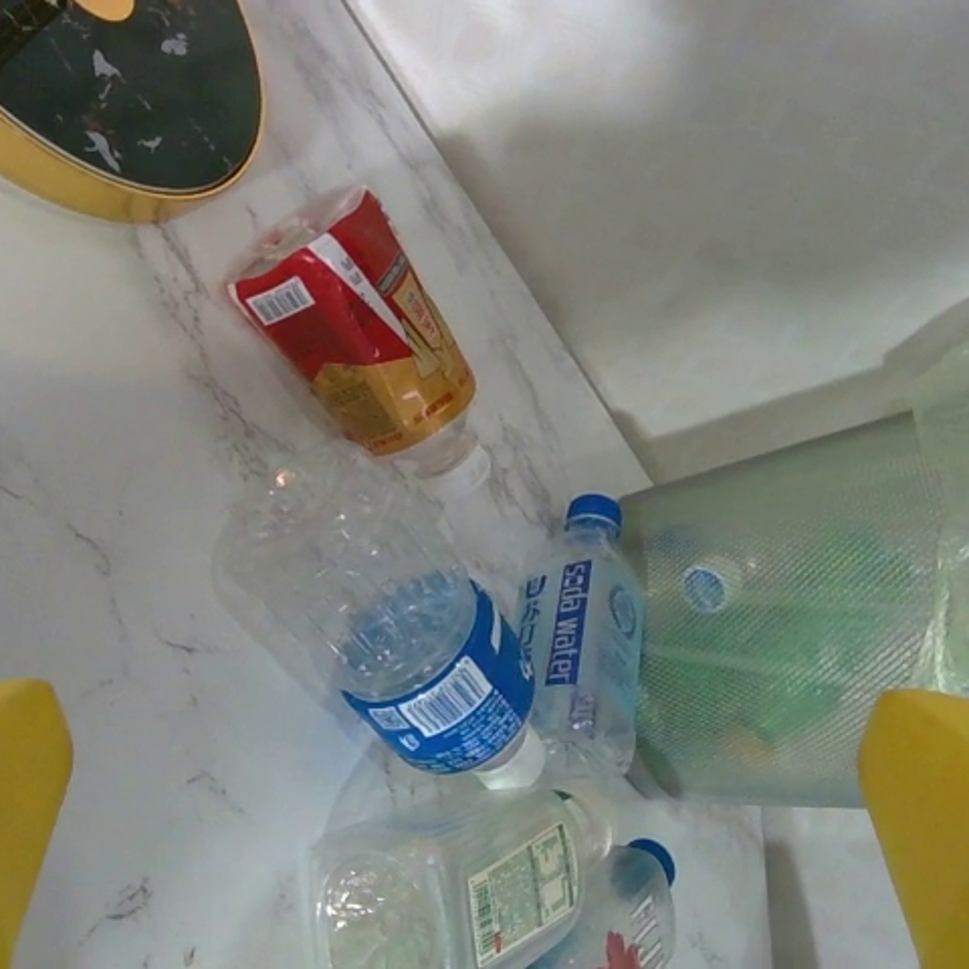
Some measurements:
A scanner reads this picture one horizontal line at a time, beginning with the top line. Which of the blue-label bottle near (398,647) or the red-label bottle near (358,344) does it reach first? -> The red-label bottle
If I nudge the red-label bottle near (358,344) horizontally to increase its separation from the gripper, does it move right or left? -> Left
